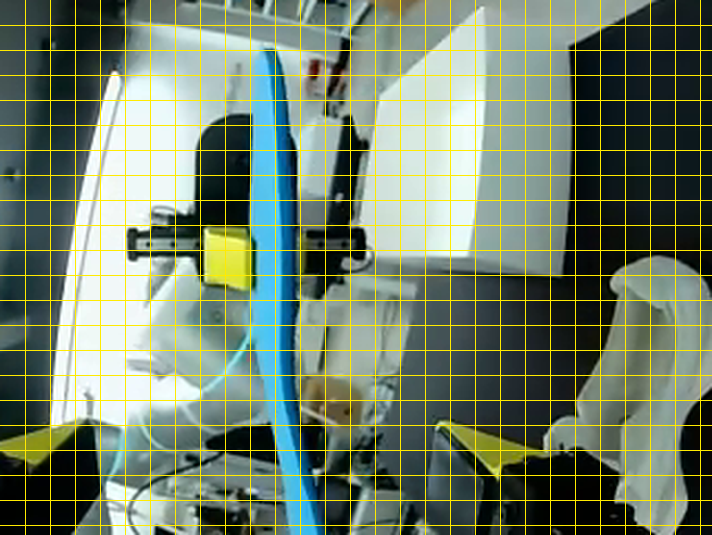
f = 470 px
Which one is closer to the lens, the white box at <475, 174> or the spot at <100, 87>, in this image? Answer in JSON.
{"result": "white box at <475, 174>"}
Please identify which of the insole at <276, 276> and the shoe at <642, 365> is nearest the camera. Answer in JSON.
{"result": "insole"}
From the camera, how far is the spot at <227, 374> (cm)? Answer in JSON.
{"result_cm": 43}
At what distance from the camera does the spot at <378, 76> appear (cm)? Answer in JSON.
{"result_cm": 396}
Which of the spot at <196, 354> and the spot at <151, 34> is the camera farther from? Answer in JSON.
{"result": "spot at <151, 34>"}
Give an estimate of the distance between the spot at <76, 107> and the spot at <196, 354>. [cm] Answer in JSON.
{"result_cm": 507}
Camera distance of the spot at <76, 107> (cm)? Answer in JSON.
{"result_cm": 422}
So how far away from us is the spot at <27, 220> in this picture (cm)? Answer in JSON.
{"result_cm": 414}
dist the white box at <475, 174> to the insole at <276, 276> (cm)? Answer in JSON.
{"result_cm": 38}
